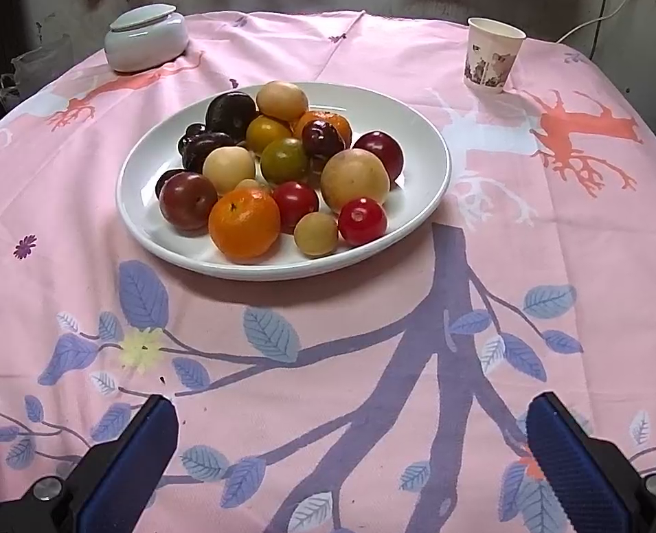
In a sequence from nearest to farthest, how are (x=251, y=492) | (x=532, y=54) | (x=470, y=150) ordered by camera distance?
(x=251, y=492) < (x=470, y=150) < (x=532, y=54)

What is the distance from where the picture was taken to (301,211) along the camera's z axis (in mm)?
271

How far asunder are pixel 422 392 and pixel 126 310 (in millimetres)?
186

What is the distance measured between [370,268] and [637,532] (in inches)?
8.91

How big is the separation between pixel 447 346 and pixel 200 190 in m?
0.185

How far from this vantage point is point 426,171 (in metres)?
0.310

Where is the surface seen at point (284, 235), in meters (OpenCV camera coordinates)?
(-0.029, -0.021, 0.283)

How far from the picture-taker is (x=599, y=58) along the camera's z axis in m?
0.936

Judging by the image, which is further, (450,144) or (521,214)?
(450,144)

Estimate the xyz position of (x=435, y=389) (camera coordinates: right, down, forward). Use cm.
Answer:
(5.6, 6.5, 21.0)

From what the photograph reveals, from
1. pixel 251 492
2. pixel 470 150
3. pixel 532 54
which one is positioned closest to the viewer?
pixel 251 492

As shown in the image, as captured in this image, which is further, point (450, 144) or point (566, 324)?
point (450, 144)

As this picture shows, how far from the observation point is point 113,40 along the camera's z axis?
515 millimetres

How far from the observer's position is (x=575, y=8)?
86.5cm

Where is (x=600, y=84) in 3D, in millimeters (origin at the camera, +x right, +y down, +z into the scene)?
(399, -276, 490)

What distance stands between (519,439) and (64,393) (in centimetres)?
25.2

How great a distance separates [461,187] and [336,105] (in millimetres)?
147

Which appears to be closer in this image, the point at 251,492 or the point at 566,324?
the point at 251,492

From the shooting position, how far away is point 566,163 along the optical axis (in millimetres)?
346

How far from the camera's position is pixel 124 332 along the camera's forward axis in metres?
0.236

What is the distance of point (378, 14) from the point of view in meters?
1.055

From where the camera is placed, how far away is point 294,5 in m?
1.080

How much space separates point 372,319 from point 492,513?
0.418 ft
